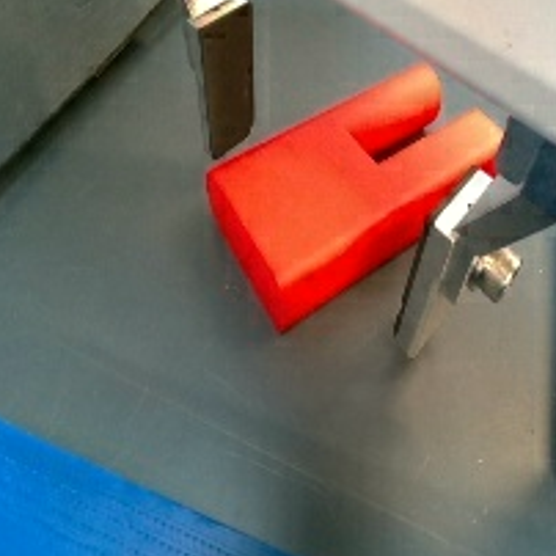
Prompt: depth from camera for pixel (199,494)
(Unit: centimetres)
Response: 11.5cm

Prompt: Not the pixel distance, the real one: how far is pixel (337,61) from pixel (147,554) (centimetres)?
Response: 19.9cm

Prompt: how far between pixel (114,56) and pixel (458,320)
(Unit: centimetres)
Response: 18.2cm

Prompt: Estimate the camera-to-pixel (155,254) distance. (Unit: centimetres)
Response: 15.8cm

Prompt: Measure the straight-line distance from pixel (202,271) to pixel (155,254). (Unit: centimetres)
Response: 1.9cm

